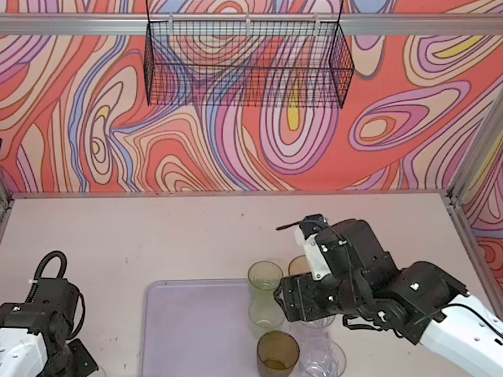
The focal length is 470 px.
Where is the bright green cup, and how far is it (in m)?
(266, 275), 0.979 m
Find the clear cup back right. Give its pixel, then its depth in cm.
(308, 330), 96.7 cm
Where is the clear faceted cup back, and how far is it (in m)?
(324, 366), 0.922 m
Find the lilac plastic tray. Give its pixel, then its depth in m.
(197, 336), 0.963 m
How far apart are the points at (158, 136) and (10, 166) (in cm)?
38.8
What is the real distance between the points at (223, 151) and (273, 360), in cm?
52.8
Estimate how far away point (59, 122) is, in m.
1.103
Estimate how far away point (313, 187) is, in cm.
125.7
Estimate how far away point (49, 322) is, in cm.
59.6
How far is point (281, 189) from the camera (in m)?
1.267
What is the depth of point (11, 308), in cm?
59.8
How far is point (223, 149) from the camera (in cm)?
117.5
